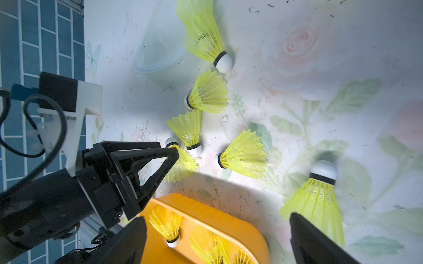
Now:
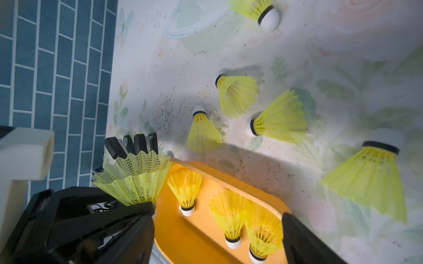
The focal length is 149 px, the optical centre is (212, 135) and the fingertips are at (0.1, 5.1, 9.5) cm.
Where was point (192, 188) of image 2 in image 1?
[173, 222]
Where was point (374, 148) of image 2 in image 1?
[316, 180]
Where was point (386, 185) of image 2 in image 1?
[325, 213]
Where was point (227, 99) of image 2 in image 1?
[197, 132]
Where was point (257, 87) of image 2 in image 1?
[222, 121]
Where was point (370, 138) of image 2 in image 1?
[313, 171]
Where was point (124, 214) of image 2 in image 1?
out of view
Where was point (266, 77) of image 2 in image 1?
[228, 112]
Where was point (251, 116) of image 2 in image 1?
[220, 148]
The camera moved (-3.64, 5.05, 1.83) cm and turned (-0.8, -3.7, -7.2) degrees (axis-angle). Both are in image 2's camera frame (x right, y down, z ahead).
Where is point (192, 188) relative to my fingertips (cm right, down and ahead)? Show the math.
In image 1: (173, 222)
Lens distortion: small, but non-square pixels can throw off triangulation
Estimated depth ≈ 26.5 cm
Right of the camera ≈ -3.6 cm
Down from the camera ≈ 8.8 cm
Offset = (right, down, depth) - fingertips = (-3.6, 8.8, 26.5) - (0.1, 5.1, 9.5) = (-3.7, 3.7, 17.0) cm
Between the fingers? no
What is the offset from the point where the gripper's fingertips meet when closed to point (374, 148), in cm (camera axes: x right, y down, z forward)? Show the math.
In image 1: (316, 180)
Lens distortion: small
With the camera's turn undone = (316, 180) rotated by (0.8, 3.7, 7.2) degrees = (324, 194)
Parallax in x = 324 - 374 = -50 px
Pixels from centre = 324 - 212 = 112 px
Depth = (focal length * move right - pixels from centre * move ahead) / parallax = (149 * (-3.64) - 112 * 1.83) / (-50) = (-542.36 - 204.96) / (-50) = -747.32 / (-50) = 14.9 cm
Right of the camera = (x - centre x) * depth / focal length = (374 - 212) * 14.9 / 149 = 16.2 cm
Down from the camera = (y - centre y) * depth / focal length = (148 - 135) * 14.9 / 149 = 1.3 cm
Offset = (right, down, depth) - fingertips = (16.2, 1.3, 14.9) - (0.1, 5.1, 9.5) = (16.1, -3.8, 5.4) cm
Between the fingers? no
